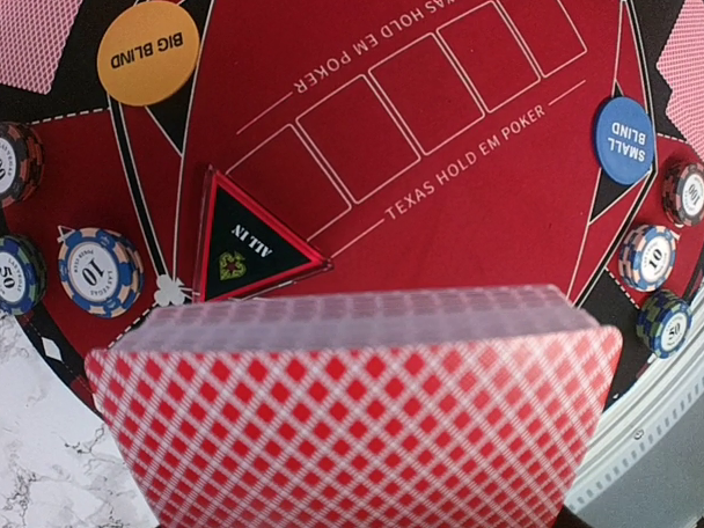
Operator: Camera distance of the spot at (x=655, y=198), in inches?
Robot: 7
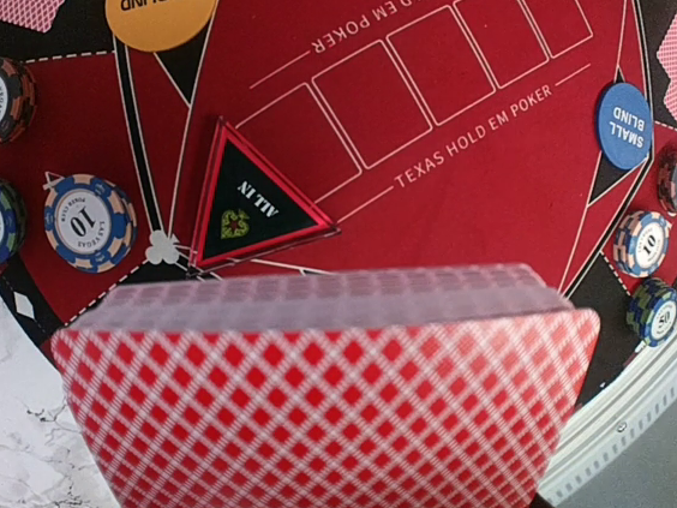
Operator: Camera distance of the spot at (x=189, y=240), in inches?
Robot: 7
